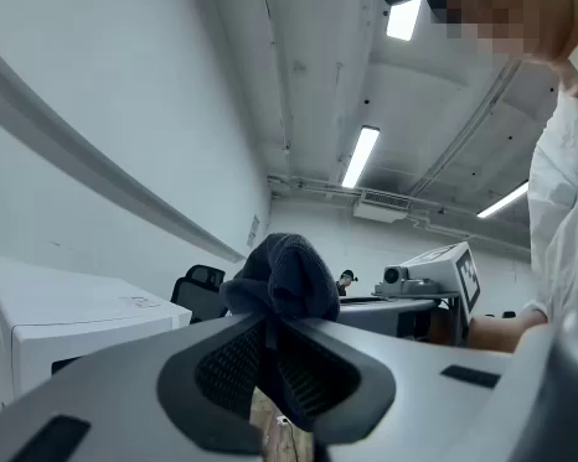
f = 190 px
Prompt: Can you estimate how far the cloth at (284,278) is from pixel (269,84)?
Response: 2.42 m

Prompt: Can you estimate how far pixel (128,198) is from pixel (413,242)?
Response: 4.65 m

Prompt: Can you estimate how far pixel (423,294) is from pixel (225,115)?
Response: 2.08 m

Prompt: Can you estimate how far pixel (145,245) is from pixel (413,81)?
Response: 3.12 m

